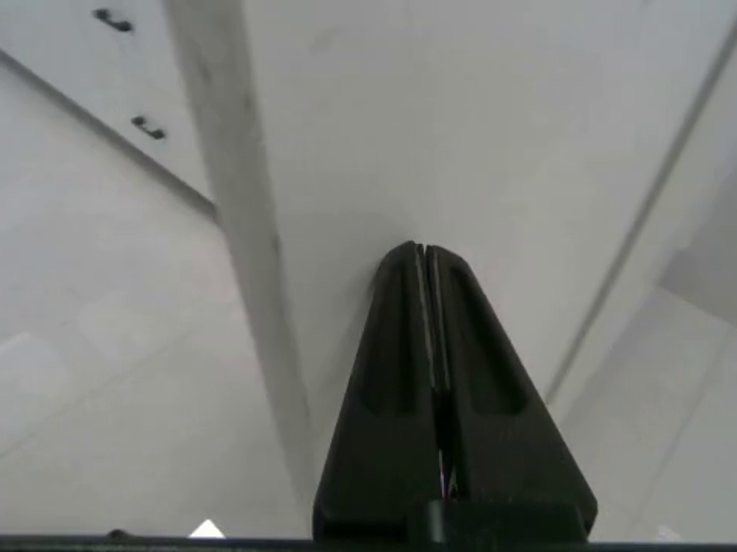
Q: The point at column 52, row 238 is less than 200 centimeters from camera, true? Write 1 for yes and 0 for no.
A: 1
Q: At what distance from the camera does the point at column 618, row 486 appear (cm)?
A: The point at column 618, row 486 sits about 76.8 centimeters away.
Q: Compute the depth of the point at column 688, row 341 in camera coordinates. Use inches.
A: The camera is 38.5 inches from the point at column 688, row 341.
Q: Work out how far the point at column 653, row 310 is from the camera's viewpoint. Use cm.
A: That's 103.8 centimeters.
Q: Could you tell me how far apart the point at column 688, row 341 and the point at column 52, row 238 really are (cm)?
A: About 142.9 centimeters, straight-line.
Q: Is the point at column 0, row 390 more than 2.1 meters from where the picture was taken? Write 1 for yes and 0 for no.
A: 0
